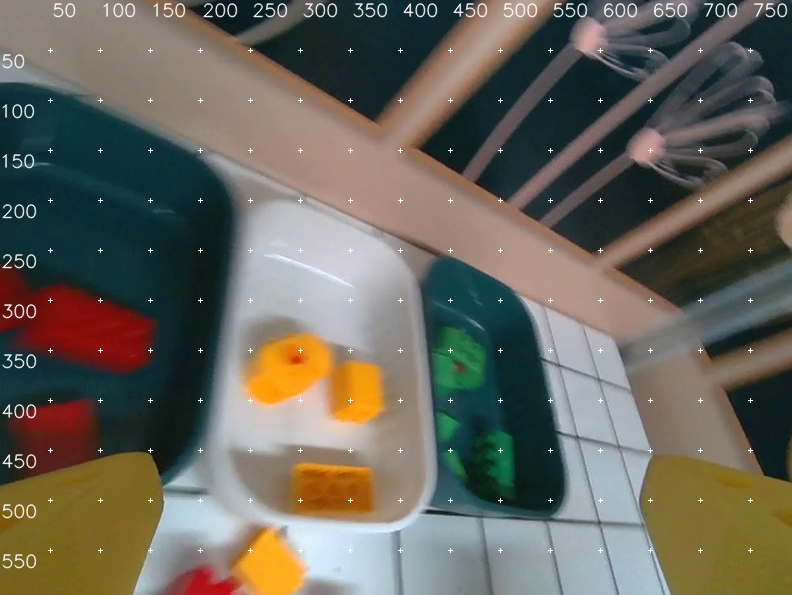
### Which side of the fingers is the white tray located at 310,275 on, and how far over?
8.0 centimetres left

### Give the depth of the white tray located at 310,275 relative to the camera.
Roughly 45.3 centimetres

